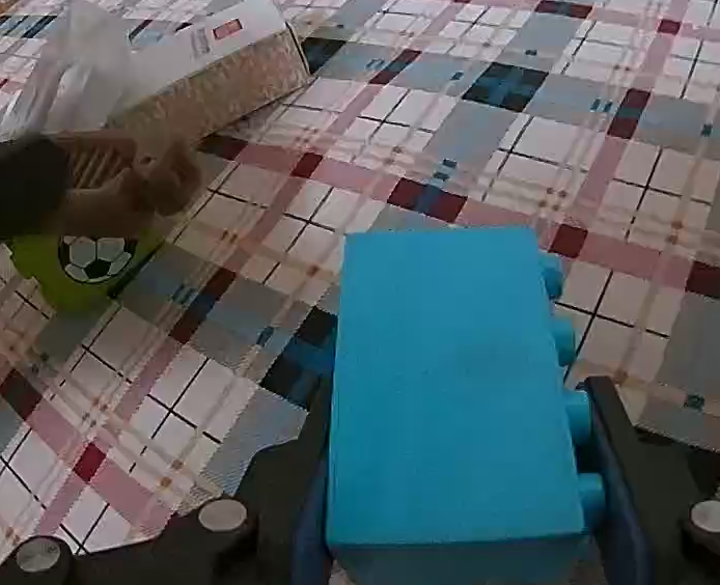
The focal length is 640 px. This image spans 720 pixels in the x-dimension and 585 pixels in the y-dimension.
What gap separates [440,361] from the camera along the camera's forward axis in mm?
107

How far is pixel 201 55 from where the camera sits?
8.34 inches

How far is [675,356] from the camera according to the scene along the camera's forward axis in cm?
12.9

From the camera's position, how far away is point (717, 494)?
4.29 inches

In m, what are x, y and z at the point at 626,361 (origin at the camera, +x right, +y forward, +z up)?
(0.058, 0.132, -0.016)

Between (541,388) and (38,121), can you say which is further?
(38,121)

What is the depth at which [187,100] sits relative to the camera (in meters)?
0.213

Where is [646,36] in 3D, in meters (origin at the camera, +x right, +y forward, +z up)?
(0.100, 0.196, 0.090)

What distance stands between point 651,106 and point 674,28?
0.048 metres

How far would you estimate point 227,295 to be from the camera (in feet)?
0.577

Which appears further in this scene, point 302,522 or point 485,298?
point 485,298

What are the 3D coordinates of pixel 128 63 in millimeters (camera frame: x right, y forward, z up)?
(-81, 197, 74)

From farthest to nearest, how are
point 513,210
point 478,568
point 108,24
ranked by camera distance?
point 108,24, point 513,210, point 478,568

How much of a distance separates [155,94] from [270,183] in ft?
0.182

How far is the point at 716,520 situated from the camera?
72 millimetres

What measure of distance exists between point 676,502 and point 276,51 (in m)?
0.190

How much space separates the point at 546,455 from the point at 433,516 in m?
0.020

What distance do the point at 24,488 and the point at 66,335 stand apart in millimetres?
50

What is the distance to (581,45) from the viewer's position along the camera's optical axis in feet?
0.661

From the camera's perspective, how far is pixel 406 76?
0.697ft

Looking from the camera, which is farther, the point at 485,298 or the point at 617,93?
the point at 617,93

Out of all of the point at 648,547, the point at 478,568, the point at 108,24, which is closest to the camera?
the point at 648,547

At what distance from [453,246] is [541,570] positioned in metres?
0.063
